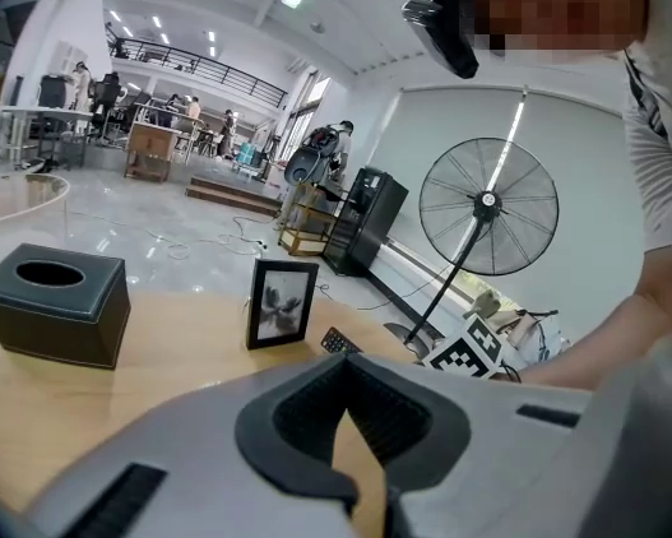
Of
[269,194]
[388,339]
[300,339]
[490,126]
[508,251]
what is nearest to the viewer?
[300,339]

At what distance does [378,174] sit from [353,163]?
1.255 m

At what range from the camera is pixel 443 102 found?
169.5cm

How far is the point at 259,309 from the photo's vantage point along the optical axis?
0.301 metres

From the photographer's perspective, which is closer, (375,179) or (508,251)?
(508,251)

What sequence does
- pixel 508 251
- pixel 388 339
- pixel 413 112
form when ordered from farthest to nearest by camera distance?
pixel 413 112 > pixel 508 251 > pixel 388 339

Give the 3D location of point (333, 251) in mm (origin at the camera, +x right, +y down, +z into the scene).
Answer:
(-28, -184, 2047)

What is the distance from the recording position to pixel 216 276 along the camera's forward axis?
1.128 metres

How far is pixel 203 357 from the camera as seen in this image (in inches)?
9.74

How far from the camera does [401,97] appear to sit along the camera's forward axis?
2197 mm

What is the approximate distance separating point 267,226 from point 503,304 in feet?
8.726

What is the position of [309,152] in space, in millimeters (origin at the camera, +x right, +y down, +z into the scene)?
(-307, -1291, 1922)

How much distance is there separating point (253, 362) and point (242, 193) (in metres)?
3.143

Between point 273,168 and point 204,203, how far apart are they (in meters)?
1.437

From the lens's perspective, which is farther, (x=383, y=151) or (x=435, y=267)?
(x=383, y=151)

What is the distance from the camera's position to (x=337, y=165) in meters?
2.100

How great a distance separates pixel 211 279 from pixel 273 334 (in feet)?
3.271

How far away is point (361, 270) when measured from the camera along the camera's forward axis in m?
2.130

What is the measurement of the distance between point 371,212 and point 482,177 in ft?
3.267

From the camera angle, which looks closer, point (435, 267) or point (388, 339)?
point (388, 339)

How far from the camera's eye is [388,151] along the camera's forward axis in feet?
7.815

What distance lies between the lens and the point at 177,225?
1426mm

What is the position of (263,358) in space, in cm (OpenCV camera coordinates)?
(-12.1, 15.0, 29.7)
